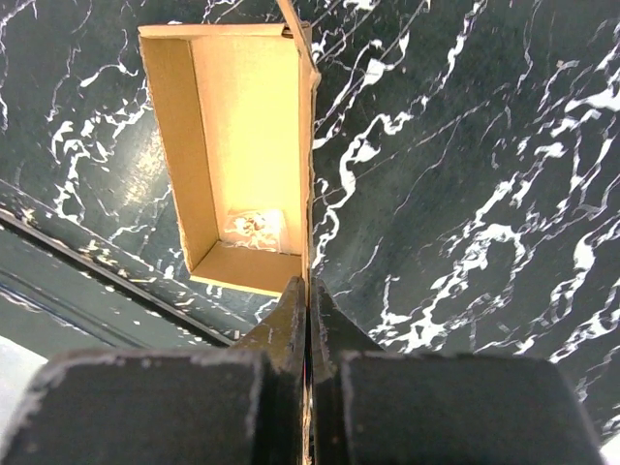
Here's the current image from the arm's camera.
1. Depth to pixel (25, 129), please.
~0.323 meters.
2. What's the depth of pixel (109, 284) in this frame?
~0.374 meters.
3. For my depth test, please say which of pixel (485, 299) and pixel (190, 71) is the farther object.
Pixel (485, 299).
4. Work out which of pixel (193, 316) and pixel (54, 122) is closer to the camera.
Pixel (54, 122).
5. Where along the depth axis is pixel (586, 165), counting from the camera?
~0.307 meters.
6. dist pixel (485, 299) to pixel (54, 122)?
~0.414 meters.
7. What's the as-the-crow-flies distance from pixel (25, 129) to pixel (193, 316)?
~0.223 meters.
